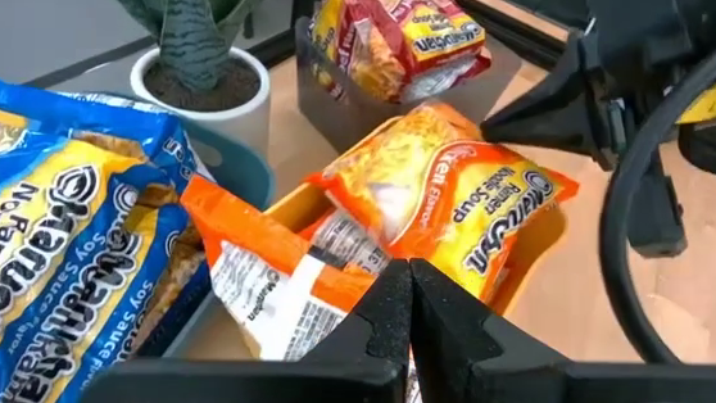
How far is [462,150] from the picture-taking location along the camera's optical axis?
9.85 inches

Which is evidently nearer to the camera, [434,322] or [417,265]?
[434,322]

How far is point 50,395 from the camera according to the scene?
16.2 cm

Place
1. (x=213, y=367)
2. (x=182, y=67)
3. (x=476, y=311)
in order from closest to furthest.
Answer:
(x=213, y=367)
(x=476, y=311)
(x=182, y=67)

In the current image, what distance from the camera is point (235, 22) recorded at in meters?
0.252

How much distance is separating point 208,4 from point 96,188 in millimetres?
117

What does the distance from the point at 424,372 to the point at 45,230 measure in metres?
0.155

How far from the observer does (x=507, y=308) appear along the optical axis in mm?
254

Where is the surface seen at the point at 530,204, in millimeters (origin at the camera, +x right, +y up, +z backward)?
(99, -2, -234)

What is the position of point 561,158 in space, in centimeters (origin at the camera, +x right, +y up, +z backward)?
(22.9, 4.8, -46.0)

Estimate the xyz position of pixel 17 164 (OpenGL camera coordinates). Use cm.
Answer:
(-14.2, 1.5, -17.5)

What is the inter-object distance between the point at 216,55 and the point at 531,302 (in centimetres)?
29.4

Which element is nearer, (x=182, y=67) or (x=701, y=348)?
(x=182, y=67)

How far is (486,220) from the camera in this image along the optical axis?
0.718 ft

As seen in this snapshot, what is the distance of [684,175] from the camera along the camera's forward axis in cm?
49.0

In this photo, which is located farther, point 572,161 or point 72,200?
point 572,161

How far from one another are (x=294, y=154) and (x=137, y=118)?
18.3cm

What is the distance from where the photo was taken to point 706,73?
14.6 cm

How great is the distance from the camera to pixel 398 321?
0.071 m

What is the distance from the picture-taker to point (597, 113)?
223mm

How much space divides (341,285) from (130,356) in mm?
116

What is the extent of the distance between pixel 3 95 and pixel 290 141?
0.213 metres

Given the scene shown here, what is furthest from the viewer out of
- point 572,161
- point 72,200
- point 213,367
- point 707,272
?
point 572,161
